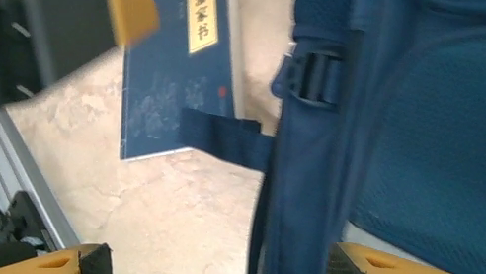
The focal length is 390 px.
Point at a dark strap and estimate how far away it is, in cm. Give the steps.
Location: (227, 138)
Edge pixels: (218, 158), (229, 117)
Size in the image = sqrt((229 - 218)**2 + (158 - 117)**2) = 42 px
Real size ~ 2.8 cm
Depth = focal length * real size / size in the image = 390 * 2.8 / 42 = 26.0 cm
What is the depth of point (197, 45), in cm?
32.3
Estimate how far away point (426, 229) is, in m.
0.153
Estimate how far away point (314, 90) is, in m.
0.209
